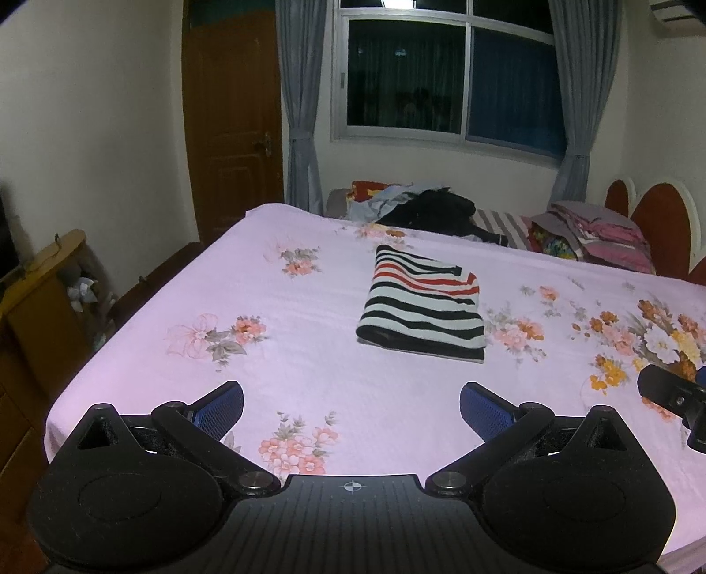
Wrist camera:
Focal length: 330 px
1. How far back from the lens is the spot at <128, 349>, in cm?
46.6
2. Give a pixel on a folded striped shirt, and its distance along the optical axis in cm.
<424, 305>, 55.7 centimetres
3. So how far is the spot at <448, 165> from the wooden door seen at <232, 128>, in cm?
155.2
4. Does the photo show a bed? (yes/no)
Yes
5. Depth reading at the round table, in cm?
Not in view
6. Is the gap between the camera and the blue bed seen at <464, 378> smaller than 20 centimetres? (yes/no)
Can't see any blue bed
